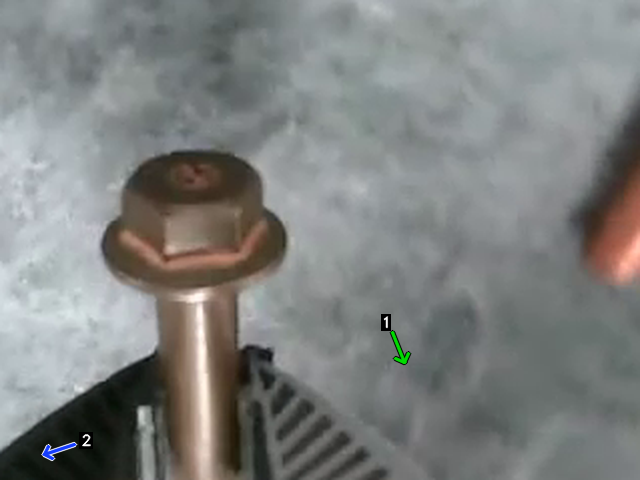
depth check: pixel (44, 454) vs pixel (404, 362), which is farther pixel (404, 362)
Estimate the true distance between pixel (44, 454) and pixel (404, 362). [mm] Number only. 73
